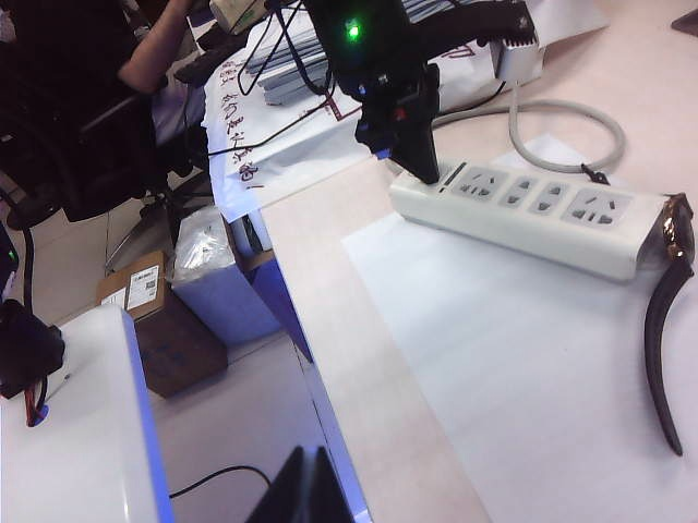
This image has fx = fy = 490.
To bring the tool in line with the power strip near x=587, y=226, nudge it right.
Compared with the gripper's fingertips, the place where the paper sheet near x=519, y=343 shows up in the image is higher.
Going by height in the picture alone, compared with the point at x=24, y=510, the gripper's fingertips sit higher.
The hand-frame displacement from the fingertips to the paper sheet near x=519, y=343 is 110 mm right, 131 mm down and 184 mm forward.
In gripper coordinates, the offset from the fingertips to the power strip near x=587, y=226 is 153 mm right, 67 mm down and 225 mm forward.
